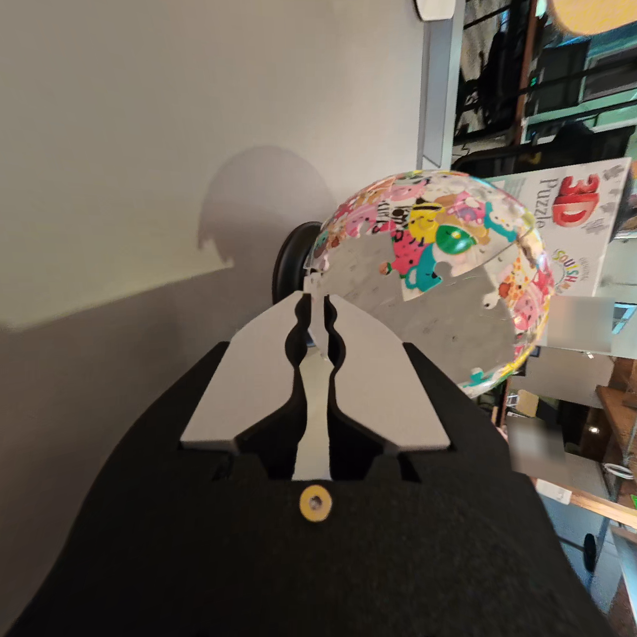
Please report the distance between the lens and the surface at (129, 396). Roughly 10.8 cm.
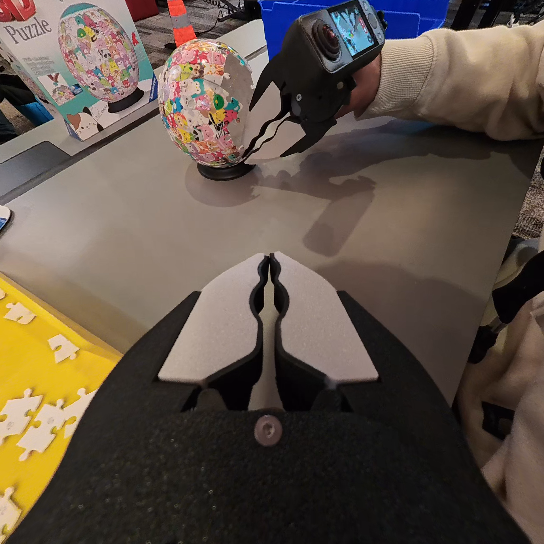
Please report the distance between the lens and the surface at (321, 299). Roughly 9.1 cm.
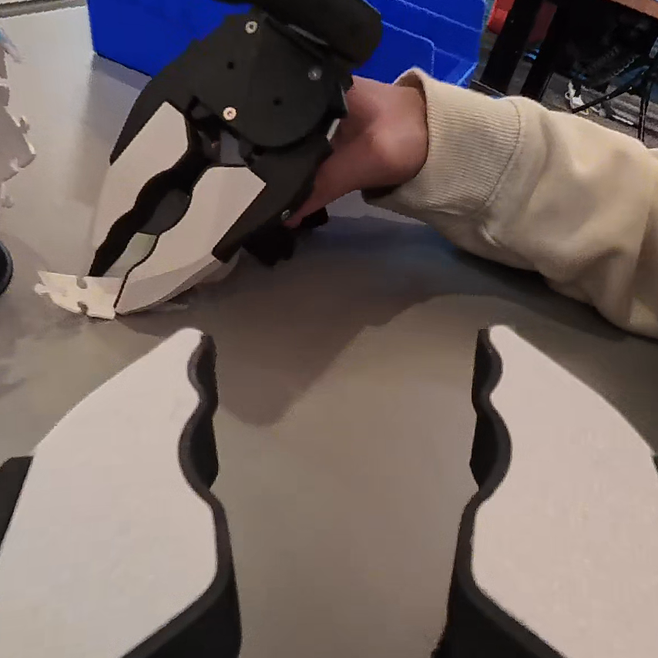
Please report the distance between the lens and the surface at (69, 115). Roughly 44.5 cm.
